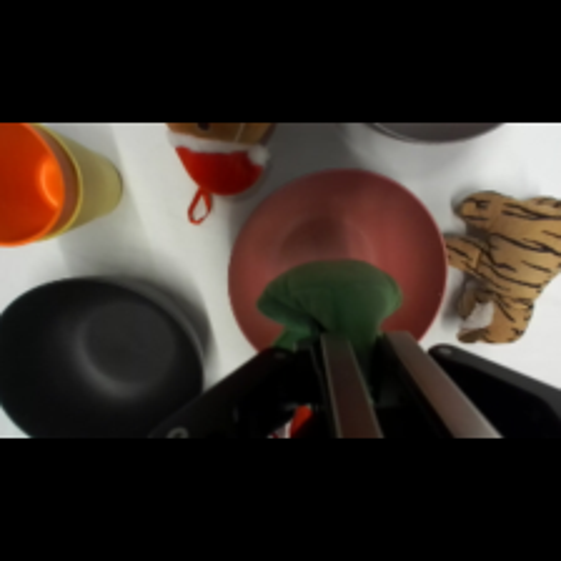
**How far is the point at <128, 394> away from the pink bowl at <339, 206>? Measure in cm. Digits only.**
28.9

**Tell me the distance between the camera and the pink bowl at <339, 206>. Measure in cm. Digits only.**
27.1

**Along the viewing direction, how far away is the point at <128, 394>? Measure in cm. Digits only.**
32.2

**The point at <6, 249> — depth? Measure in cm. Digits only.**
28.6

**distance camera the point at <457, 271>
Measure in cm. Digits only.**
30.3

